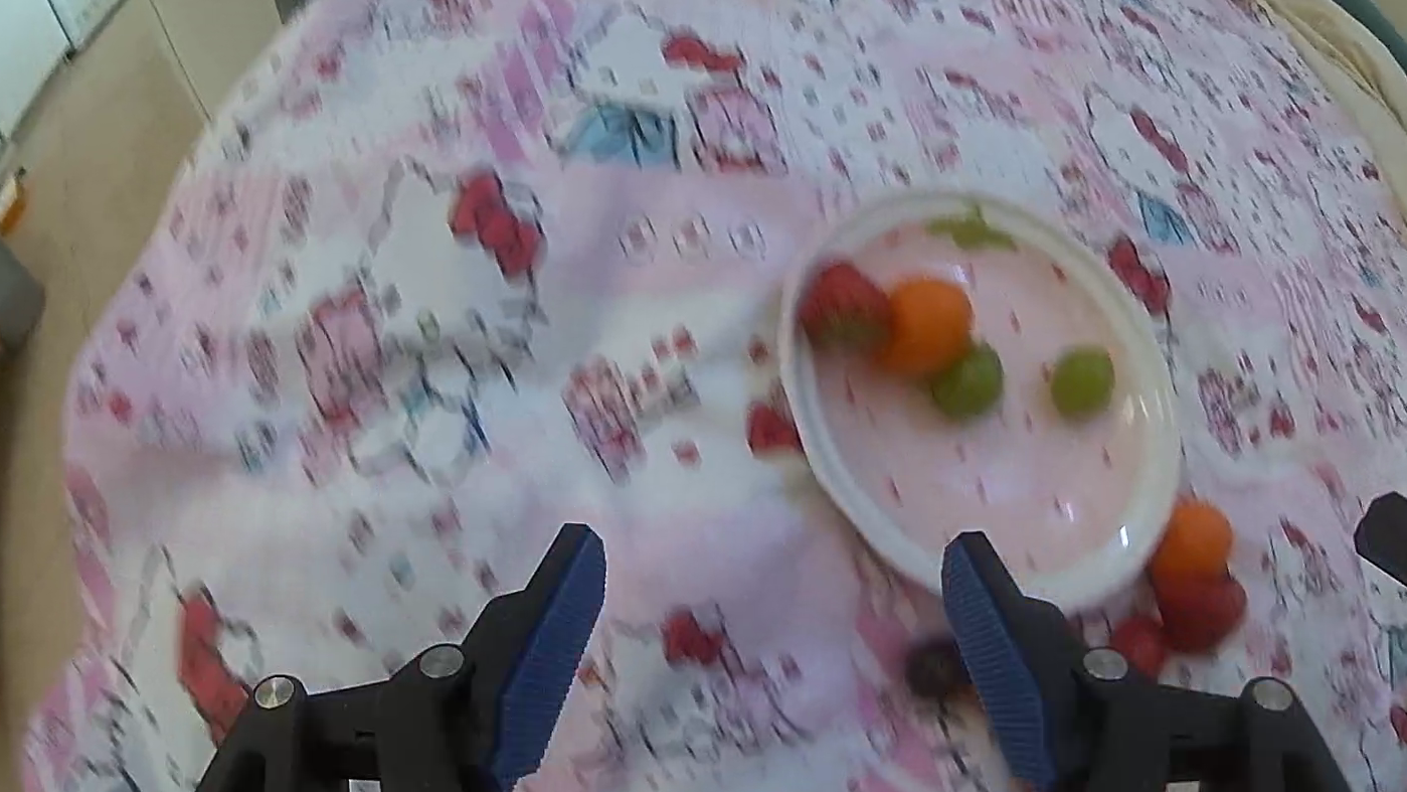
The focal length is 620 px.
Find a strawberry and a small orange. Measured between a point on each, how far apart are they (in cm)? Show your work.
Strawberry: pixel (843, 304), depth ~ 22.1 cm
Small orange: pixel (931, 313), depth ~ 23.2 cm
Gap across the image ~ 3.6 cm
Depth gap = 23.2 - 22.1 = 1.1 cm
Total distance = sqrt(gap across the image**2 + depth gap**2) = sqrt(3.6**2 + 1.1**2) = 3.8 cm
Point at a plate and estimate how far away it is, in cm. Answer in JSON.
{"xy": [1071, 504], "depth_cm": 25.2}
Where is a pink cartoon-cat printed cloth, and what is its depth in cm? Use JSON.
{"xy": [452, 295], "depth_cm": 20.9}
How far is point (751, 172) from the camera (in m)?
0.263
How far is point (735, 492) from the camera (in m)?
0.210
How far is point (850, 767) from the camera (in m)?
0.183
